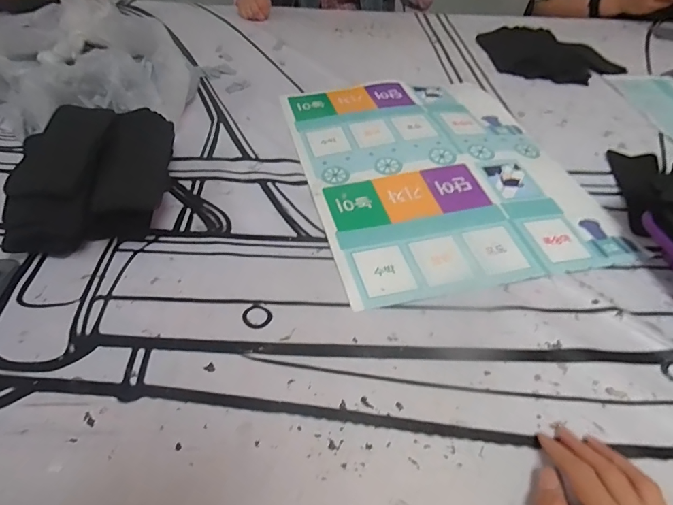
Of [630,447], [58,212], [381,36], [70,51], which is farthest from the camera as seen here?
[381,36]

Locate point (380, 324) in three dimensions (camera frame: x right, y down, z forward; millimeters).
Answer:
(46, 77, 423)

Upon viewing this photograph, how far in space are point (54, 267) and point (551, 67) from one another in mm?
931

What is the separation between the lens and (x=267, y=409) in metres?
0.359

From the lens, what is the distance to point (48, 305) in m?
0.416

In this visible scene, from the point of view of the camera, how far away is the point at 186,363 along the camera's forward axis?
37.7cm

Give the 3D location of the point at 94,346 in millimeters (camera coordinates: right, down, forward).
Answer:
(-243, 95, 385)

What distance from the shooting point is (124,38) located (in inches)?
24.87

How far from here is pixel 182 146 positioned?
0.623m

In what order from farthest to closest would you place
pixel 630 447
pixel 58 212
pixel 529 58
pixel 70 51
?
pixel 529 58 > pixel 70 51 > pixel 58 212 > pixel 630 447

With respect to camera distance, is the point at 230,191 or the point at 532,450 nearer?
the point at 532,450

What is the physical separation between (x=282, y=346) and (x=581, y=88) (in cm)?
80.2

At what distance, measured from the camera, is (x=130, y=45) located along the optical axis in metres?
0.649

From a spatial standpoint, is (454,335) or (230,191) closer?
(454,335)

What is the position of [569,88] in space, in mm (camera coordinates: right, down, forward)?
(457, -321, 820)

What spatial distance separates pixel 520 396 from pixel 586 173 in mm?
402

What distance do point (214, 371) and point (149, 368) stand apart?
0.205 ft

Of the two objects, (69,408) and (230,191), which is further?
(230,191)

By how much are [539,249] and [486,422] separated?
9.37 inches

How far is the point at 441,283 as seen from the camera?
46.2 cm

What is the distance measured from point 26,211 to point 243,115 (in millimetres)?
365

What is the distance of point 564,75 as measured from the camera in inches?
32.48

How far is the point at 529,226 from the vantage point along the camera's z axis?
52.7 cm
